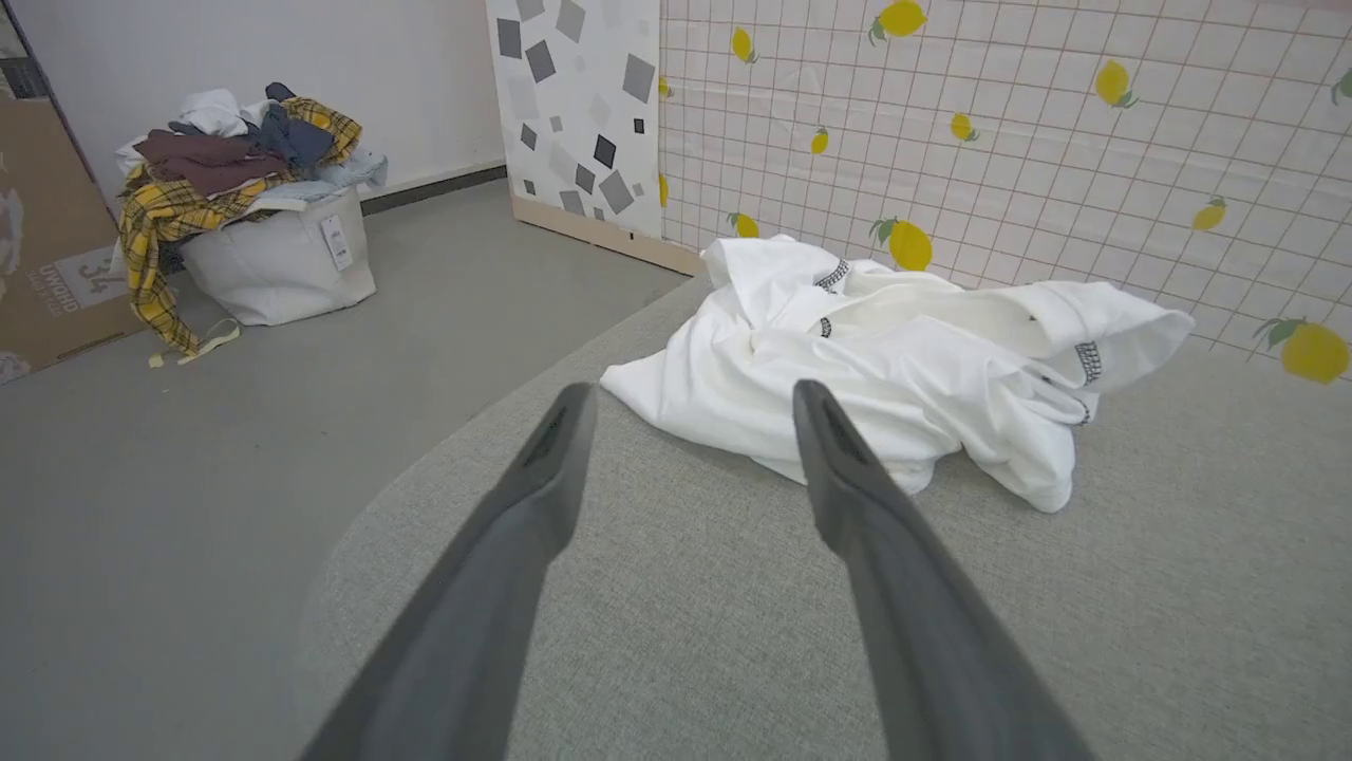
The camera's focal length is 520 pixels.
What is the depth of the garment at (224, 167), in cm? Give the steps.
True size ≈ 21.9 cm
Edge pixels: (147, 159), (275, 173)
Size in pixels = √((275 − 147)² + (173 − 159)²) = 129 px
Distance from the camera = focal length × true size ÷ size in pixels = 520 × 21.9 ÷ 129 = 88.3 cm
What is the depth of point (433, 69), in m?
1.627
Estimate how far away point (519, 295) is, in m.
1.259
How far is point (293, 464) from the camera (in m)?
0.821
